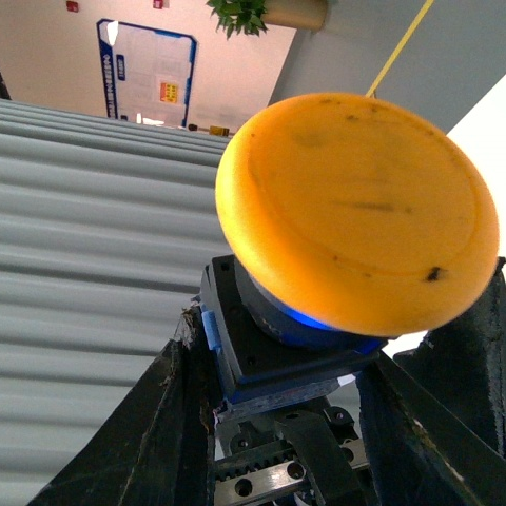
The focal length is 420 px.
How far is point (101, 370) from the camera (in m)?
1.100
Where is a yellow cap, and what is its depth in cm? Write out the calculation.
Location: (359, 216)
Opposite edges: (225, 150), (490, 276)
Size in pixels = sqrt((490 - 225)^2 + (276 - 150)^2) = 293 px
True size: about 4.4 cm
Depth = focal length * true size / size in pixels = 420 * 4.4 / 293 = 6.3 cm
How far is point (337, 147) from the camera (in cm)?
6.6
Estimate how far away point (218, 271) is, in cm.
8.6
